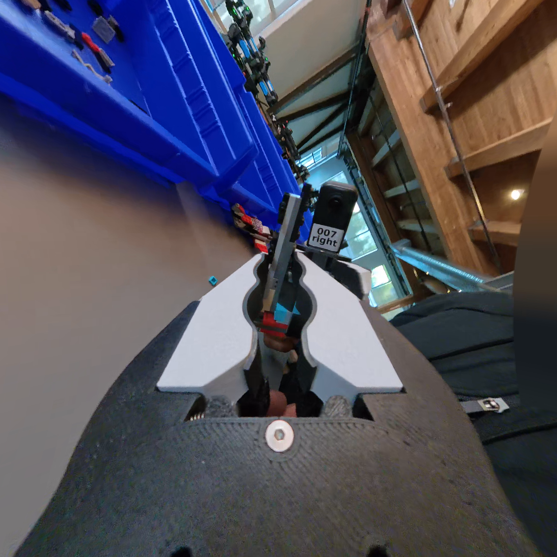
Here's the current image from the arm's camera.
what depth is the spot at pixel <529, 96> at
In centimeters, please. 260.4
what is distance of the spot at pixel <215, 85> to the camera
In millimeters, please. 271
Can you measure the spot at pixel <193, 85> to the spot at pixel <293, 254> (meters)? 0.278
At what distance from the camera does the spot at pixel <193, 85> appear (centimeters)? 27.5
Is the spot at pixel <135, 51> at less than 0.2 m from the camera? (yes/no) No.
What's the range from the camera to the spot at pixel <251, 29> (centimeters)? 325.3
